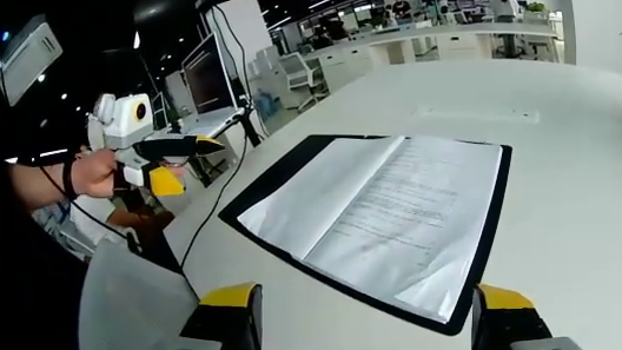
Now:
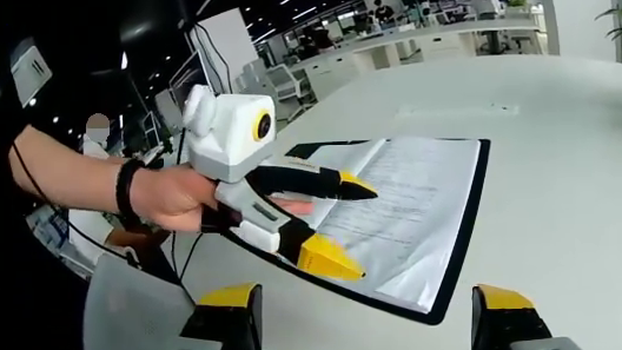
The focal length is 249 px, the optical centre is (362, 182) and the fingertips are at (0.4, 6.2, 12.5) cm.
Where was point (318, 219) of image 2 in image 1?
[333, 216]
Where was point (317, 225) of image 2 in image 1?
[332, 222]
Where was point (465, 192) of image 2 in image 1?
[487, 199]
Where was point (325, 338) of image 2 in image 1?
[329, 339]
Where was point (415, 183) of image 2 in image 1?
[436, 185]
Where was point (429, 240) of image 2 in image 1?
[450, 247]
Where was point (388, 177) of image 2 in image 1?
[407, 177]
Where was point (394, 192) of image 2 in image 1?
[413, 194]
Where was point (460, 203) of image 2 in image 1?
[481, 210]
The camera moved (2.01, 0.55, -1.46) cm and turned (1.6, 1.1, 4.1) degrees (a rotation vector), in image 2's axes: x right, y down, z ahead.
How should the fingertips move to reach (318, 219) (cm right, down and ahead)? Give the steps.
Same point in image 1: (333, 216)
Lens distortion: small
Corrected for the turn = (333, 216) rotated by (-1.6, -1.1, -4.1) degrees = (331, 225)
Parallax in x = 331 - 318 = 13 px
Pixels from centre = 331 - 362 = -31 px
Depth = (focal length * move right - pixels from centre * move ahead) / parallax = (249 * 2.01 - (-31) * (-1.46)) / 13 = (500.49 - 45.26) / 13 = 455.23 / 13 = 35.0 cm
Right of the camera ~ -6.2 cm
Down from the camera ~ 5.4 cm
Offset = (right, down, depth) - fingertips = (-6.2, 5.4, 35.0) - (0.4, 6.2, 12.5) = (-6.6, -0.8, 22.5) cm
Between the fingers? no
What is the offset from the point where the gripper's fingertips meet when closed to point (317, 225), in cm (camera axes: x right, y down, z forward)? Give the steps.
Same point in image 1: (332, 222)
Lens distortion: too large to triangulate
Depth ~ 34.5 cm
Right of the camera ~ -6.3 cm
Down from the camera ~ 6.2 cm
Offset = (right, down, depth) - fingertips = (-6.3, 6.2, 34.5) - (0.4, 6.2, 12.5) = (-6.7, 0.0, 22.0) cm
Between the fingers? no
